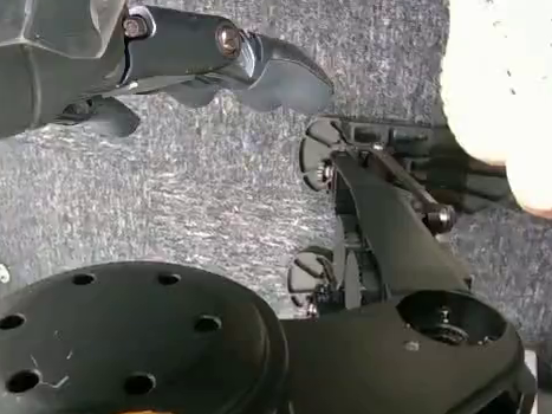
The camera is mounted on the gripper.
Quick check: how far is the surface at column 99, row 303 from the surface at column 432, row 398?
About 11.7 cm, straight-line.
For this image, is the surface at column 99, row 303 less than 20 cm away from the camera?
yep
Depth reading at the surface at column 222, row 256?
64.8 cm, roughly.
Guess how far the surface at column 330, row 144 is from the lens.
Somewhere near 52.5 cm.
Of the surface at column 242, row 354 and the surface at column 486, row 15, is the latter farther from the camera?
yep
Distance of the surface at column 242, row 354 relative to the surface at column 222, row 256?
Around 51.7 cm, point to point.
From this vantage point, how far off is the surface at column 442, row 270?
Roughly 27.5 cm.
